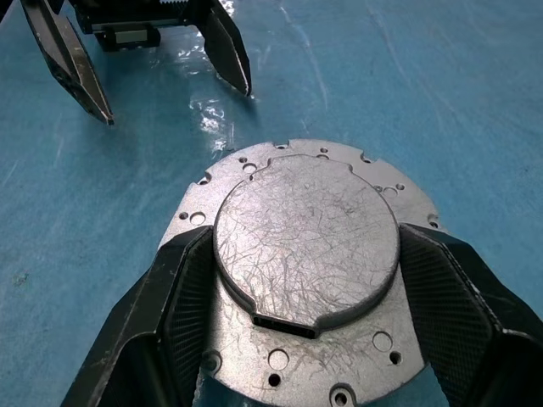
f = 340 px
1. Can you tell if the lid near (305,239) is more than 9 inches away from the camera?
No
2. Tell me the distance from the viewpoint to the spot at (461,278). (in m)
0.068 metres
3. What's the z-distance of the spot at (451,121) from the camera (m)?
0.180 metres
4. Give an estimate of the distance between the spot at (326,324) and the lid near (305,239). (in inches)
0.9 inches
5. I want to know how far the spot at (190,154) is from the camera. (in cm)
17.2 centimetres
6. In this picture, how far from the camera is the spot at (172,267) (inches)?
2.9 inches
